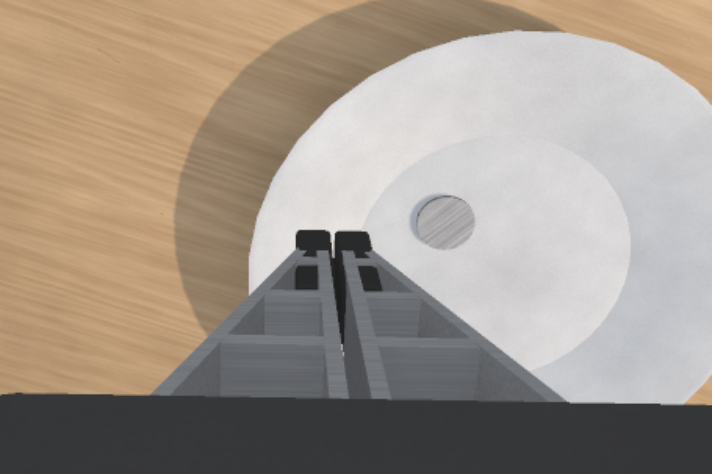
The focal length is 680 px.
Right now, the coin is 12.8cm from the gripper tips.
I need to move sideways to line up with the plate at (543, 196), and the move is 9.6cm right.
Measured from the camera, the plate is 29.2cm away.
